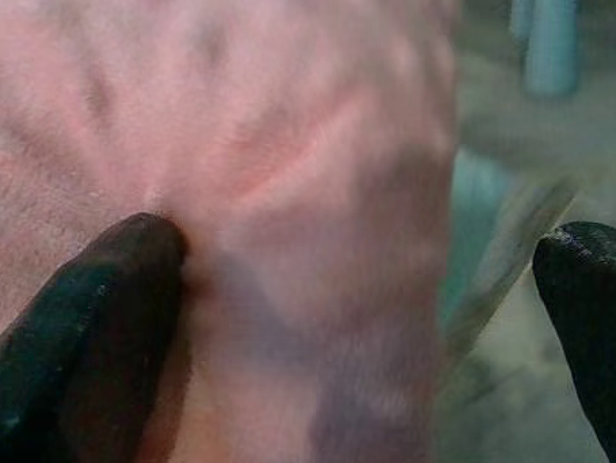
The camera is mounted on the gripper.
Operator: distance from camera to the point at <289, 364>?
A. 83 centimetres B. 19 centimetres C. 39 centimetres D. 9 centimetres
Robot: D
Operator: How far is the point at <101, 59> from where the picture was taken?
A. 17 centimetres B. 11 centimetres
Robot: B
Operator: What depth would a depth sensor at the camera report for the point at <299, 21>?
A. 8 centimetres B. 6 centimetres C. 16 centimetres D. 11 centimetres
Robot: D
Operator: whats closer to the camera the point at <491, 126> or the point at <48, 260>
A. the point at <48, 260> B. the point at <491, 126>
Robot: A
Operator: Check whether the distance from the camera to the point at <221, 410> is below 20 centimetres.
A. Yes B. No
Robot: A
